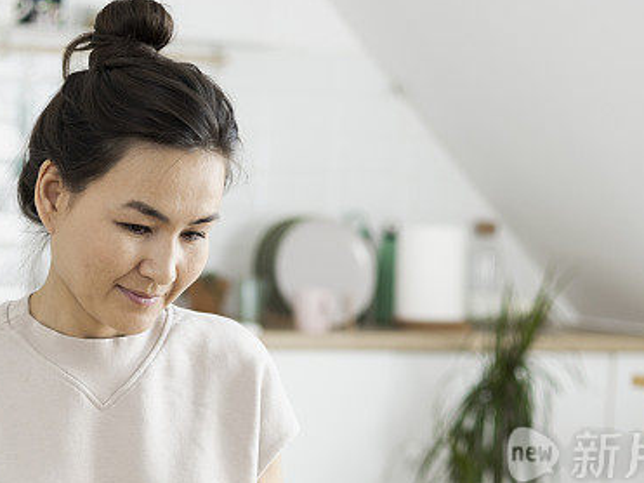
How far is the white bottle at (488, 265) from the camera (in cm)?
410.5
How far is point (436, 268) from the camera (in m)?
3.818
